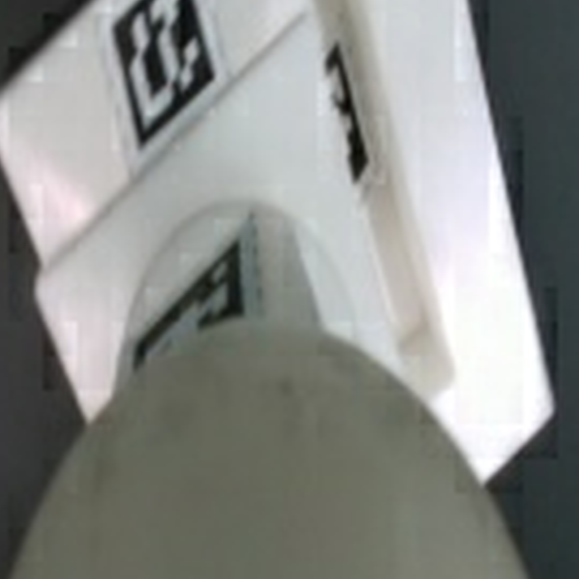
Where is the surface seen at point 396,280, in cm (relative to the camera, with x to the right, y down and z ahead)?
(3.0, -0.1, 19.2)

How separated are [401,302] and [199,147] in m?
0.086

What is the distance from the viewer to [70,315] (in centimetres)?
12.5

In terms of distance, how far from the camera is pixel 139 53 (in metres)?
0.166

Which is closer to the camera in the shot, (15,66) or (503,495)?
(15,66)

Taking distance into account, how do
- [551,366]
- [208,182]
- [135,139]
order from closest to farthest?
[208,182] < [135,139] < [551,366]

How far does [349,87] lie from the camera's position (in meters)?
0.180

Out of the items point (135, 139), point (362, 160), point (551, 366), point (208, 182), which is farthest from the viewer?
point (551, 366)

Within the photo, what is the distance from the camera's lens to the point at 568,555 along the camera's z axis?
0.233 m

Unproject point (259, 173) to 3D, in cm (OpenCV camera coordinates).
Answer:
(-0.6, -1.2, 12.7)

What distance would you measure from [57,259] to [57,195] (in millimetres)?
50

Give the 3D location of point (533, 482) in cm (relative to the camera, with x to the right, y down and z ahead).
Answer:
(7.8, 3.5, 22.5)

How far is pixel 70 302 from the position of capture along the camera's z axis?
12.5 cm

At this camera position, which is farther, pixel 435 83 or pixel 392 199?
pixel 392 199

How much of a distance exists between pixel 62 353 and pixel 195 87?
0.054 metres

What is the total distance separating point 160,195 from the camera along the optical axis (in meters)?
0.124

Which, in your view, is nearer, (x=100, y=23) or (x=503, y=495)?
(x=100, y=23)

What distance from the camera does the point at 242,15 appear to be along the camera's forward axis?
16.4 cm

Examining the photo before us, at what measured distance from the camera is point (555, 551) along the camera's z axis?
0.761 feet

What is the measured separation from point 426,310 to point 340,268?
2.47 inches

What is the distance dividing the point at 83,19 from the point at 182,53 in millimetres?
27

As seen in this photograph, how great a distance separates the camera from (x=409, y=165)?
0.167m

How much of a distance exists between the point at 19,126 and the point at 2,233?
21mm
